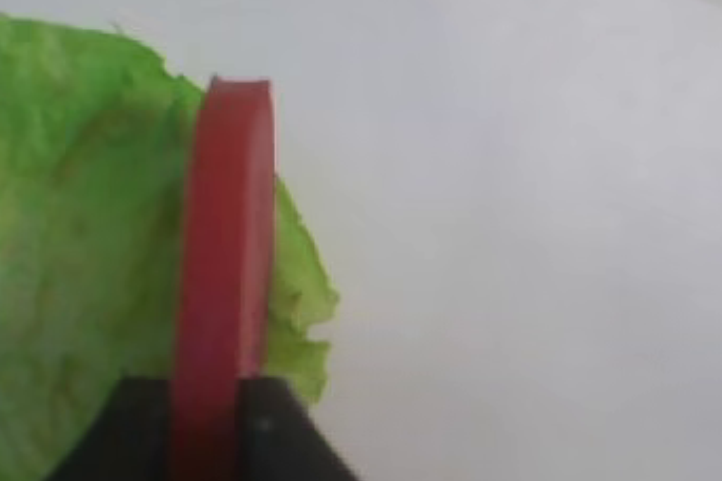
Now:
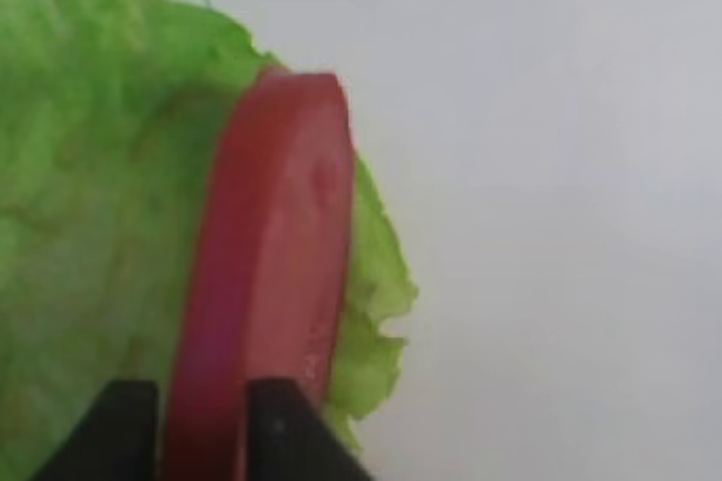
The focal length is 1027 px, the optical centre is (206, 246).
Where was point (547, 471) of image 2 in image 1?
[474, 463]
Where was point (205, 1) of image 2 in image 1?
[117, 29]
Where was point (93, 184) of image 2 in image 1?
[19, 211]
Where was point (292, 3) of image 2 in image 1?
[204, 27]
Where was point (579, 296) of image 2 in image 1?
[492, 293]
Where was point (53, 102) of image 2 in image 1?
out of view
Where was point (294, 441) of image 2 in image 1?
on the gripper
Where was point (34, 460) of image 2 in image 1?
out of view
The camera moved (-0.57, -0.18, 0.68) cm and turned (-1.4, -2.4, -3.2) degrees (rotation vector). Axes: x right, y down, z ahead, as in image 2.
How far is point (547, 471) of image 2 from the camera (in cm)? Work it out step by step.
Match in image 1: (474, 463)
Lens distortion: small
Without the rotation = (474, 463) rotated by (1.4, 2.4, 3.2) degrees = (507, 455)
Shift in x = 507 - 547 = -40 px
Pixels from centre = 507 - 206 = 301 px
Depth = (focal length × move right - pixels from centre × move ahead) / shift = (1027 × (-0.57) - 301 × 0.68) / (-40) = (-585.39 - 204.68) / (-40) = -790.07 / (-40) = 19.8 cm
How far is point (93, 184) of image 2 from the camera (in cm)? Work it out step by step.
Match in image 1: (19, 211)
Lens distortion: small
Without the rotation = (19, 211) rotated by (1.4, 2.4, 3.2) degrees = (66, 177)
Shift in x = 66 - 93 = -27 px
Pixels from centre = 66 - 206 = -140 px
Depth = (focal length × move right - pixels from centre × move ahead) / shift = (1027 × (-0.57) - (-140) × 0.68) / (-27) = (-585.39 - (-95.2)) / (-27) = -490.19 / (-27) = 18.2 cm
